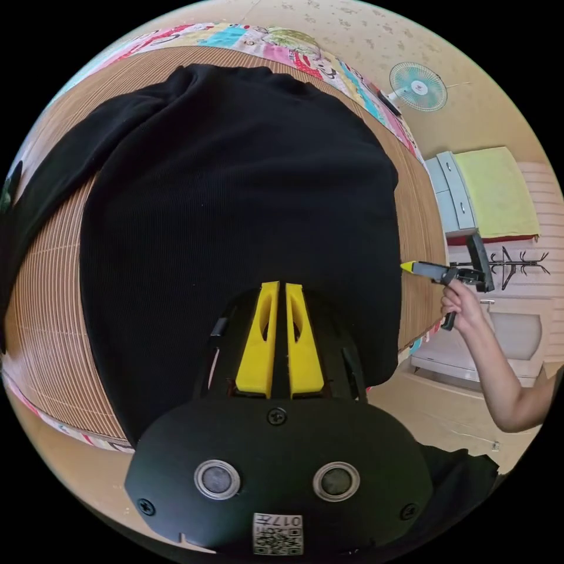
**Question:** How far away from the viewer does the spot at [358, 190] sit?
(a) 7.4 inches
(b) 22.3 inches
(c) 10.7 inches
(d) 15.5 inches
**Answer:** c

**Question:** dist the spot at [409, 203] to the spot at [358, 190]?
(a) 30.5 inches
(b) 129.9 inches
(c) 14.8 inches
(d) 63.0 inches
**Answer:** c

**Question:** Depth of the spot at [328, 200] from the viewer?
(a) 16.7 inches
(b) 10.0 inches
**Answer:** b

